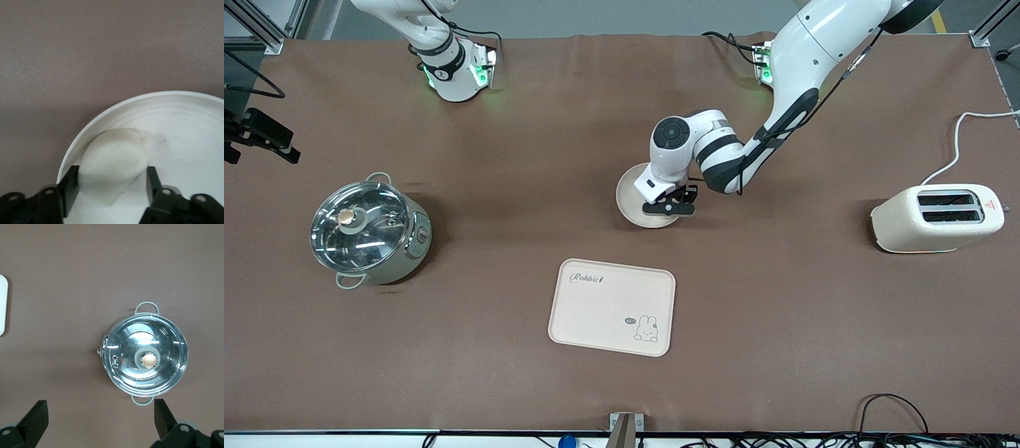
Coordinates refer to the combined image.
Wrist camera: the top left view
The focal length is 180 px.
Prompt: For this image, determine the depth of the bun near <112, 165>. (Unit: millimetres)
Response: I'd say 139 mm.

Prompt: I'm about to grab the bun near <112, 165>. How wide is it (millimetres)?
Response: That'd be about 46 mm.

Prompt: How long is it, the bun near <112, 165> (millimetres)?
Response: Roughly 65 mm.

